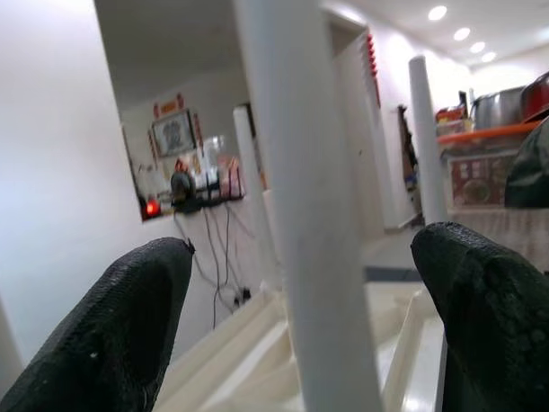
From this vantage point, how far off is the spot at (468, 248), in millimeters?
79 mm
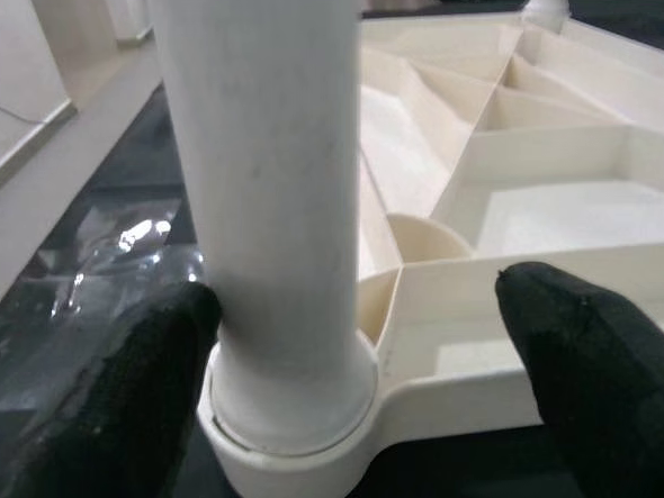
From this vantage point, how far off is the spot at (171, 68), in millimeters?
74 mm
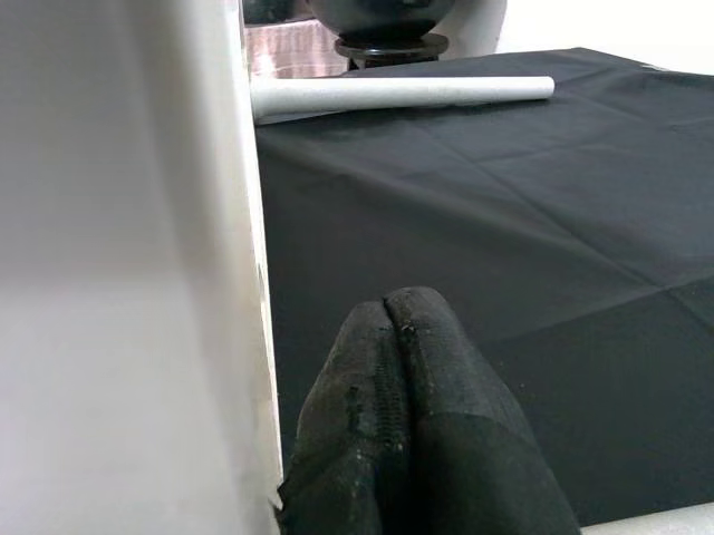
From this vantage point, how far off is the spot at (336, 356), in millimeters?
73 mm
